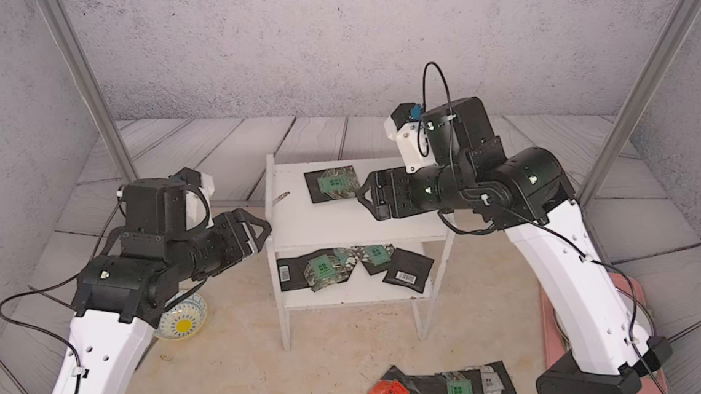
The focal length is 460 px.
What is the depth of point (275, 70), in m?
1.002
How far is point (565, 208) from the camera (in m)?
0.474
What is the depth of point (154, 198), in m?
0.491
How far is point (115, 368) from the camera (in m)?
0.428
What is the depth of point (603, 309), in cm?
47.1
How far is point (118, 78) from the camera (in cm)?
100.2
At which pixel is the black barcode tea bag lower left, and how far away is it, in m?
(290, 271), 0.891 m
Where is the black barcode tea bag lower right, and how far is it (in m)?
(404, 269), 0.892 m
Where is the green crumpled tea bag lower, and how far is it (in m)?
(334, 267), 0.887 m
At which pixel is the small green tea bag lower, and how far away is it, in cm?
(376, 259), 90.8 cm
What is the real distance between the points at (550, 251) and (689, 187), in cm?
65.5
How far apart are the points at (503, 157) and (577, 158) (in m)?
0.782
